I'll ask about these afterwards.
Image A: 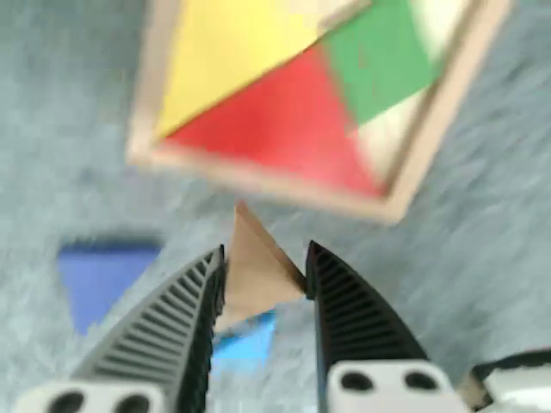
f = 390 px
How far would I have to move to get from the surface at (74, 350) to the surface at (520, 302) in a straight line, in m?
0.252 m
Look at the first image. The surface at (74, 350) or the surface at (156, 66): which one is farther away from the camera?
The surface at (74, 350)
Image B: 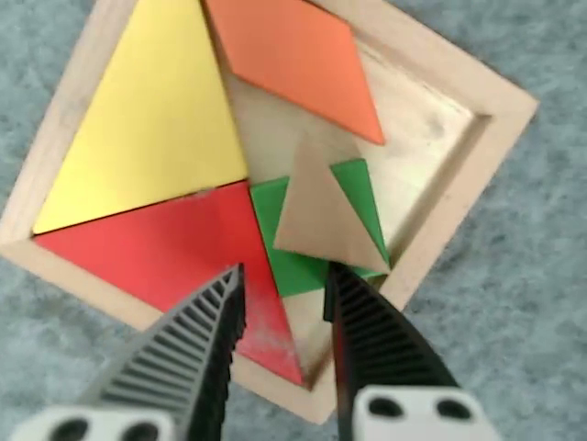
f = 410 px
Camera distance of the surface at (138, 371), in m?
0.085 m
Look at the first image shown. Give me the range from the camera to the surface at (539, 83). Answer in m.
0.163 m
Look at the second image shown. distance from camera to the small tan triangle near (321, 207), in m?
0.126 m
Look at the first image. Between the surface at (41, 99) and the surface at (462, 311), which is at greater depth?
The surface at (462, 311)
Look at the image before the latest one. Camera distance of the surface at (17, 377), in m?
0.224 m
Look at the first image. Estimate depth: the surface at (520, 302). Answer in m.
0.221 m
